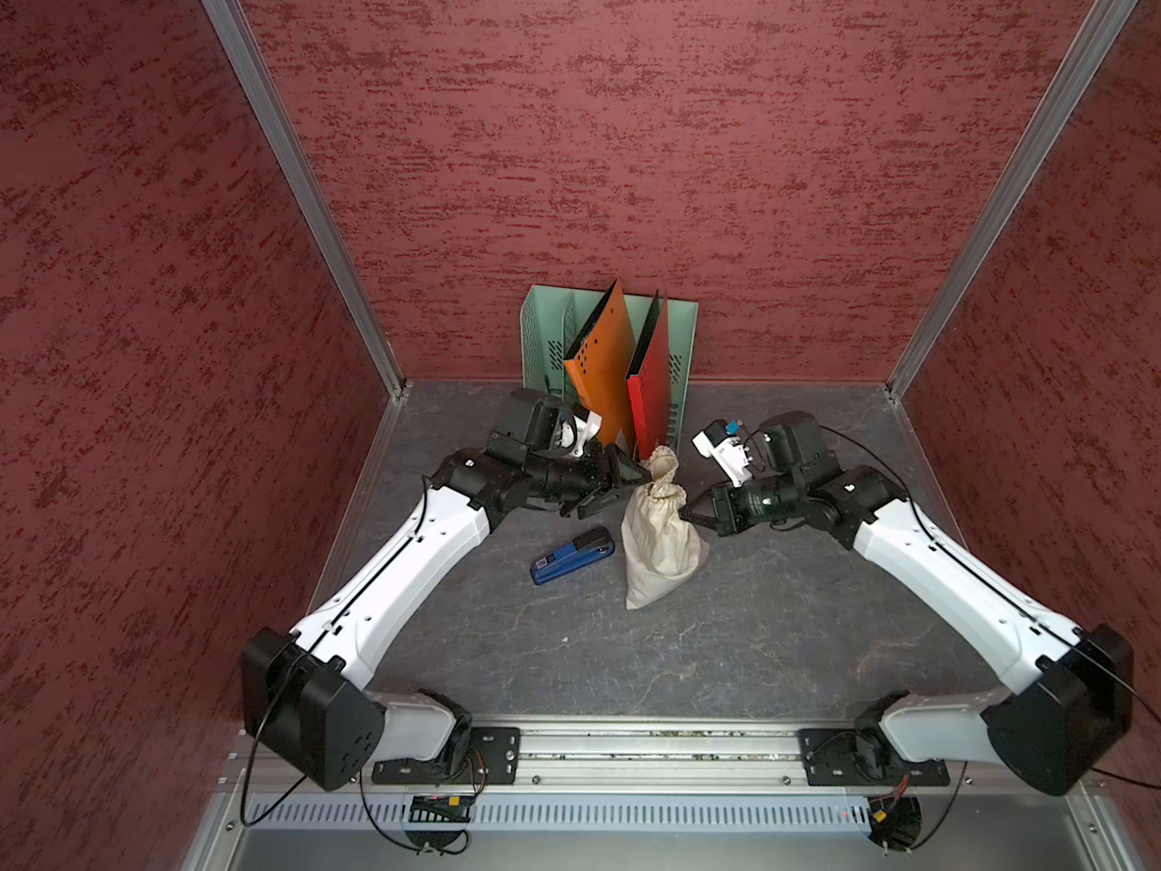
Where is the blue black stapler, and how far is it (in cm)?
(595, 544), 94.0 cm
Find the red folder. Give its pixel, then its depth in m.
(648, 379), 0.841 m
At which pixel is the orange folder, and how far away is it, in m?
(603, 358), 0.933 m
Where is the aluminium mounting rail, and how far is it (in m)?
(545, 755), 0.770 m
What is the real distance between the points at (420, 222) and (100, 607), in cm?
71.9
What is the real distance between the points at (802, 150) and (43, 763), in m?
1.21
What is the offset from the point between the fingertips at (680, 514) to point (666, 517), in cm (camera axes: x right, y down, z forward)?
-2.0, 0.1, -1.0
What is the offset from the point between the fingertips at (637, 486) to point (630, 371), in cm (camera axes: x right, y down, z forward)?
-0.8, -17.1, 9.1
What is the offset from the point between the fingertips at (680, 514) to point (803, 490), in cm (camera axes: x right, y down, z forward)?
12.2, -5.2, -15.4
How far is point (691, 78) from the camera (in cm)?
77.7
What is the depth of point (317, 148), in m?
0.86
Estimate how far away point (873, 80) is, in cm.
78.5
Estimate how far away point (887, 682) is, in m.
0.83
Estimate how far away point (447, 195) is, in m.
0.92
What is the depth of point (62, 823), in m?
0.53
